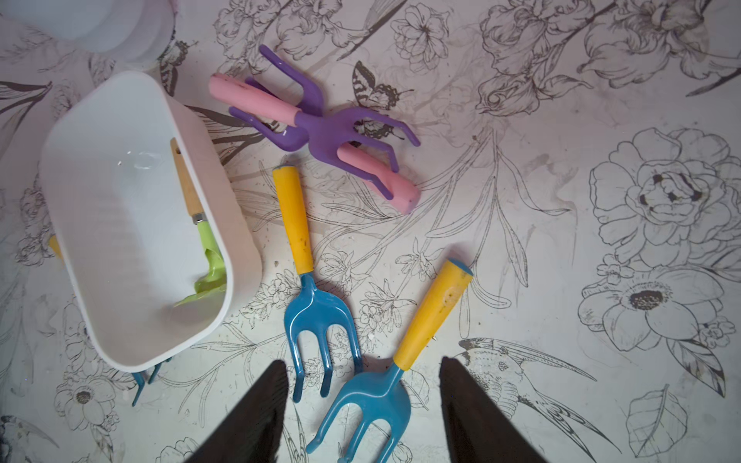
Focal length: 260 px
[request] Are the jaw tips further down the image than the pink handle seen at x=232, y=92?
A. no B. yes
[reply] B. yes
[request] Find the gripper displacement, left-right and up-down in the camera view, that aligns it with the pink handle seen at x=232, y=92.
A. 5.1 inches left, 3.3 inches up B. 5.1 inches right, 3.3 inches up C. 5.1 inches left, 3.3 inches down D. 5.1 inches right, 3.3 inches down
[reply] A. 5.1 inches left, 3.3 inches up
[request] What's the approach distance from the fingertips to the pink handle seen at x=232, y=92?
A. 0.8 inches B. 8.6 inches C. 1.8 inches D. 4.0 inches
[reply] B. 8.6 inches
